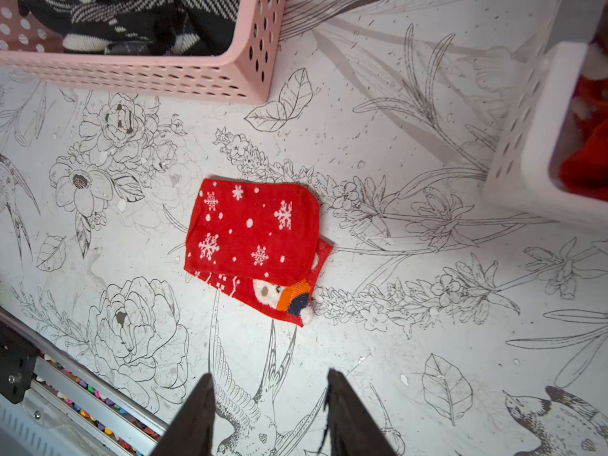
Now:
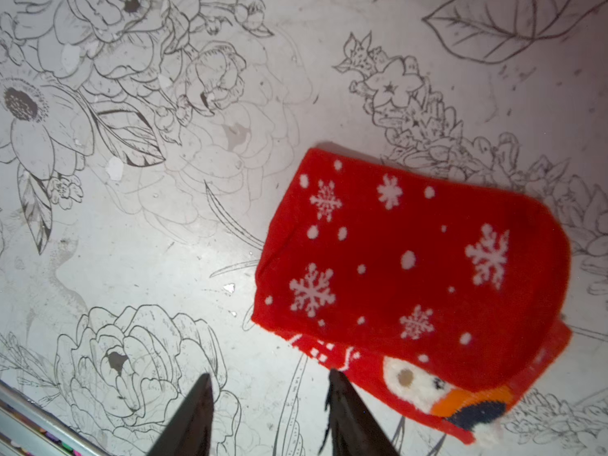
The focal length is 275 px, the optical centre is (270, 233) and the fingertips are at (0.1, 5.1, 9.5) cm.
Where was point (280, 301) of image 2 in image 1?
[194, 254]
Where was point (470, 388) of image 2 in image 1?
[288, 286]
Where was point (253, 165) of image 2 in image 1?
[183, 192]
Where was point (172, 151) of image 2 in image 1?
[147, 191]
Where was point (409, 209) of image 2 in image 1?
[247, 199]
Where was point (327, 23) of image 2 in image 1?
[208, 126]
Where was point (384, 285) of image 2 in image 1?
[241, 237]
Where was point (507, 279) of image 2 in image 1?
[292, 224]
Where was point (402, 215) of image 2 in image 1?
[244, 202]
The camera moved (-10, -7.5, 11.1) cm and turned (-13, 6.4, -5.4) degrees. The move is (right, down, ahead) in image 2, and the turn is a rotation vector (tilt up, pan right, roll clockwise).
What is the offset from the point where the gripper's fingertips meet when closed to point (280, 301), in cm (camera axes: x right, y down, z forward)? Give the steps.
Same point in image 1: (194, 254)
Lens distortion: small
Without the rotation = (194, 254) rotated by (13, -6.4, 5.4) degrees = (160, 182)
Parallax in x = 160 - 280 = -120 px
Pixels from centre = 160 - 270 = -110 px
Depth = (focal length × move right - pixels from centre × move ahead) / parallax = (275 × (-10) - (-110) × 11.1) / (-120) = (-2750 - (-1221)) / (-120) = -1529 / (-120) = 12.7 cm
Right of the camera ≈ 0.5 cm
Down from the camera ≈ 3.0 cm
From the fingertips = (right, down, depth) - fingertips = (0.5, 3.0, 12.7) - (0.1, 5.1, 9.5) = (0.4, -2.1, 3.2) cm
Between the fingers? no
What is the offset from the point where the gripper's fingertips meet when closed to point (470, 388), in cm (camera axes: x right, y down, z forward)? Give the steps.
Same point in image 1: (288, 286)
Lens distortion: small
Without the rotation = (288, 286) rotated by (13, -6.4, 5.4) degrees = (255, 223)
Parallax in x = 255 - 470 = -215 px
Pixels from centre = 255 - 270 = -15 px
Depth = (focal length × move right - pixels from centre × move ahead) / parallax = (275 × (-10) - (-15) × 11.1) / (-215) = (-2750 - (-166.5)) / (-215) = -2583.5 / (-215) = 12.0 cm
Right of the camera ≈ 8.7 cm
Down from the camera ≈ 6.3 cm
From the fingertips = (right, down, depth) - fingertips = (8.7, 6.3, 12.0) - (0.1, 5.1, 9.5) = (8.6, 1.2, 2.5) cm
Between the fingers? no
